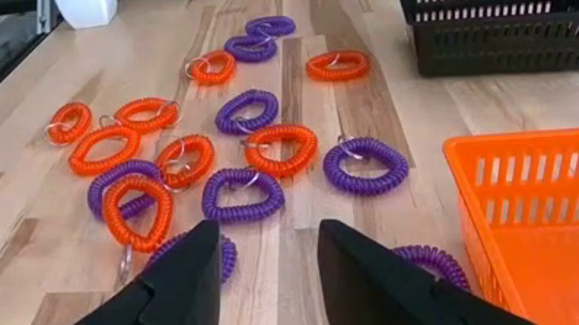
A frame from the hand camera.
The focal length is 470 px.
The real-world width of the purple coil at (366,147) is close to 2.0 in.
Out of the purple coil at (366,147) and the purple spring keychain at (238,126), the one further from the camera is the purple spring keychain.
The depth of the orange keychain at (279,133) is 13.8 in.
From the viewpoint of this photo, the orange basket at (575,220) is 9.6 in away.
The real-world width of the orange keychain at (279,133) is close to 1.9 in.
